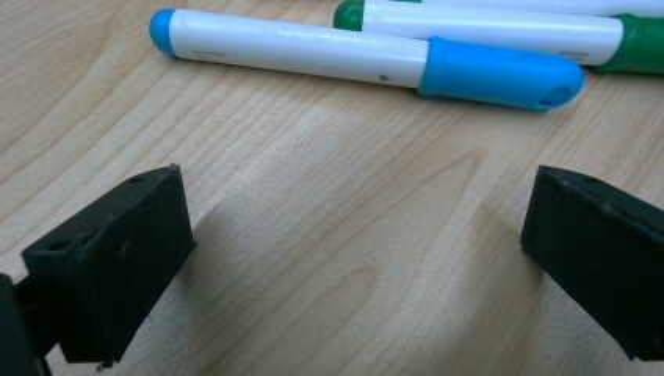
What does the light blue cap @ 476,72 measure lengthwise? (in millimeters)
I'd guess 45 millimeters.

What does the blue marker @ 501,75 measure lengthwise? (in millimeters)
I'd guess 134 millimeters.

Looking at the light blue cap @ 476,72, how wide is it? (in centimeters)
Best guess: 1.6 centimeters.

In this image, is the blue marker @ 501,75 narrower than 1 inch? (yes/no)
yes

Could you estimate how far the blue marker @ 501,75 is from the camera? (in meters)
Maybe 0.100 meters.

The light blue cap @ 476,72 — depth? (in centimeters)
Estimated at 10.0 centimeters.

